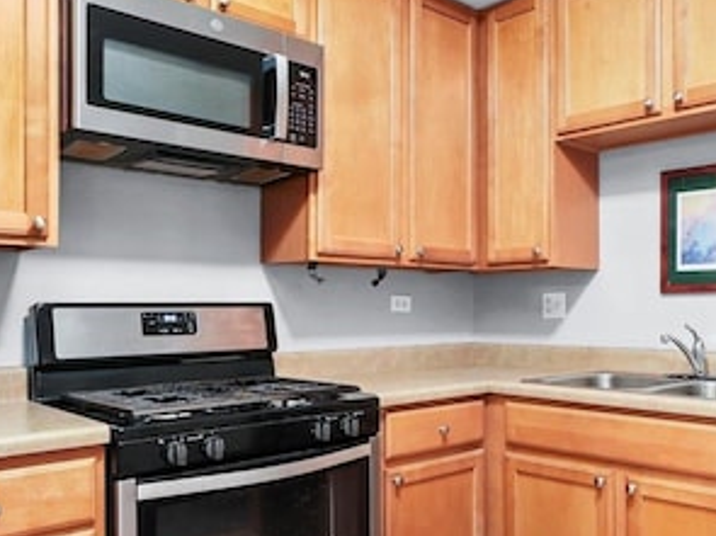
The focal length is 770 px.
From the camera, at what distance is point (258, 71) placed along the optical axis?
92.8 inches

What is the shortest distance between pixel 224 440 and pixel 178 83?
3.24ft

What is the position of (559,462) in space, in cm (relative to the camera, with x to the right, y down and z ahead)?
(64, 61, 235)

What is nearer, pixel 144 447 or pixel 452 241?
pixel 144 447

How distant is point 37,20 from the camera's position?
2013mm

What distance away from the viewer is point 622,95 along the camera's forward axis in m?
2.59

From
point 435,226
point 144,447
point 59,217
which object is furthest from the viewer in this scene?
point 435,226

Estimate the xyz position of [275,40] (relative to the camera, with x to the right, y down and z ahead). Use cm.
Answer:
(-24, -68, 239)

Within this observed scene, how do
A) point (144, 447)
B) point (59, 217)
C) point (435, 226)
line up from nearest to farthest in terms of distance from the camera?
point (144, 447) < point (59, 217) < point (435, 226)

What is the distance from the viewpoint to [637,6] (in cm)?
255

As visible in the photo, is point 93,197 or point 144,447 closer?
point 144,447

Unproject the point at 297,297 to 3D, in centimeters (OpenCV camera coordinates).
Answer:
(-21, 11, 283)

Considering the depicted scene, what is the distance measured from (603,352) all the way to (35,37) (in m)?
2.16

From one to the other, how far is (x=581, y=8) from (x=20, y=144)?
187cm

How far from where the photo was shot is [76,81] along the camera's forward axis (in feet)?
6.67

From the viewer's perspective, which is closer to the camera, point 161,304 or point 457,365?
point 161,304

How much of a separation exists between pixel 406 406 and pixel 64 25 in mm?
1384

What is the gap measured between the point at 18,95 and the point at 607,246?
208 centimetres

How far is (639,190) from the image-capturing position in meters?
2.88

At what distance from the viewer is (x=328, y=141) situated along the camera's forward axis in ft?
8.41

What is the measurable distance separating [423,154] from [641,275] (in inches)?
37.3

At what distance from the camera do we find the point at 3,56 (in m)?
1.97

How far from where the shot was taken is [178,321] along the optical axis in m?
2.45
